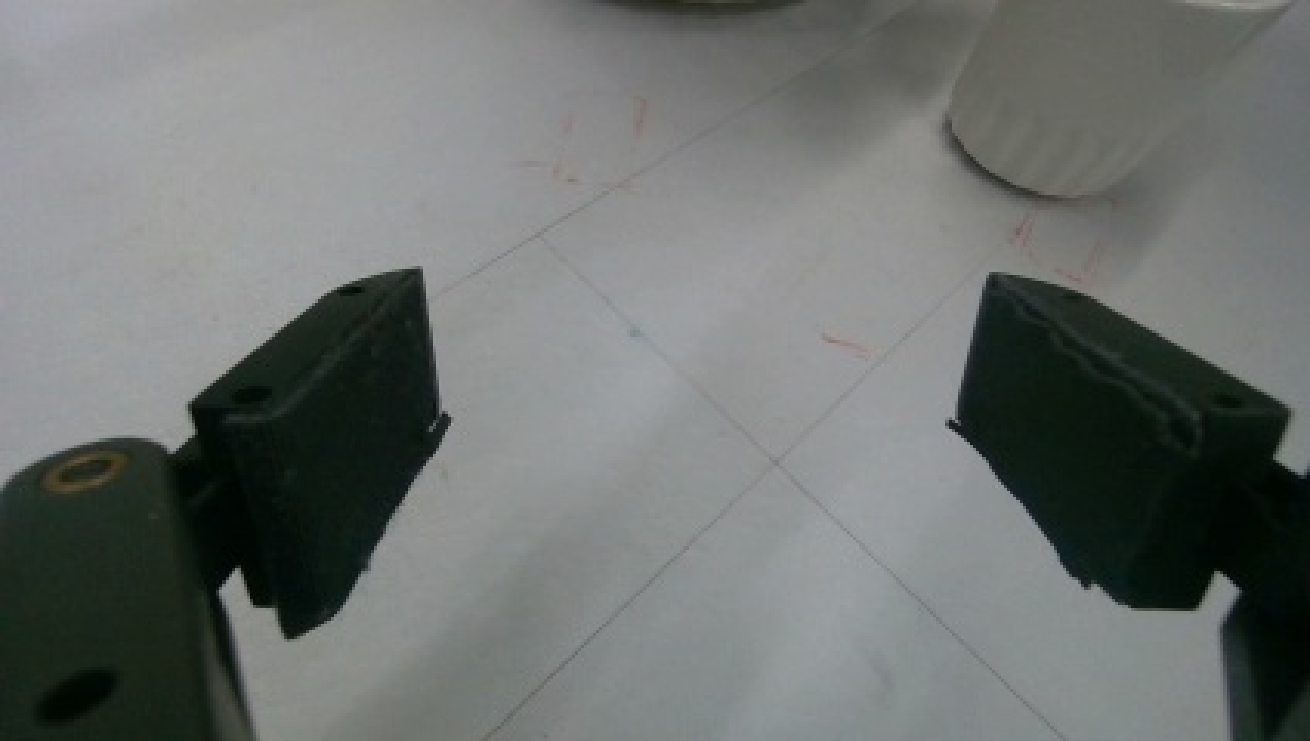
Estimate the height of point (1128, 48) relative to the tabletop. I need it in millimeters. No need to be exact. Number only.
55
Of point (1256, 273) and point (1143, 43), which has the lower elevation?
point (1256, 273)
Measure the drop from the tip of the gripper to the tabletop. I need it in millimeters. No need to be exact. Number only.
59
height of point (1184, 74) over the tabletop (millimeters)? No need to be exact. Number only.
52
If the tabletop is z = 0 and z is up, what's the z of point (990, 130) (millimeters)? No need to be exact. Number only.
17
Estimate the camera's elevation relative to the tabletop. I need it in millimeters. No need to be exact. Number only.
150
